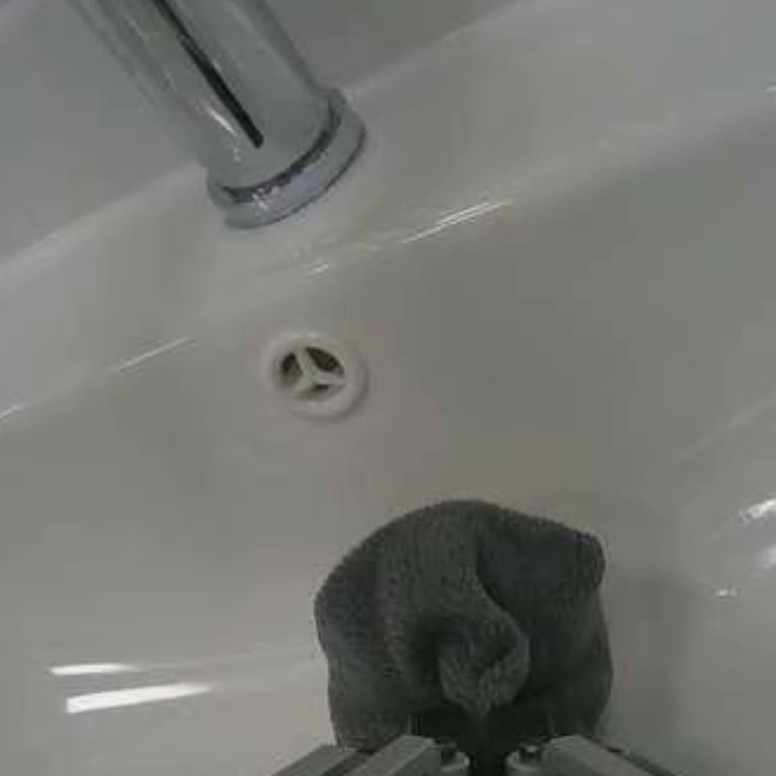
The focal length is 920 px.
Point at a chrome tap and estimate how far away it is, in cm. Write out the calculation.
Position in the image: (175, 5)
Opposite edges: (146, 88), (265, 3)
Size in the image = sqrt((265 - 146)^2 + (88 - 3)^2) = 146 px
Physical size ≈ 3.9 cm
Distance from the camera = focal length * physical size / size in the image = 920 * 3.9 / 146 = 24.6 cm
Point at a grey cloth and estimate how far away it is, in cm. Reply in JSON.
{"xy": [465, 607], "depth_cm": 18.1}
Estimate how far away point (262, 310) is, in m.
0.248
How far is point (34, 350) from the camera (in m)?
0.301
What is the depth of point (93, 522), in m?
0.297
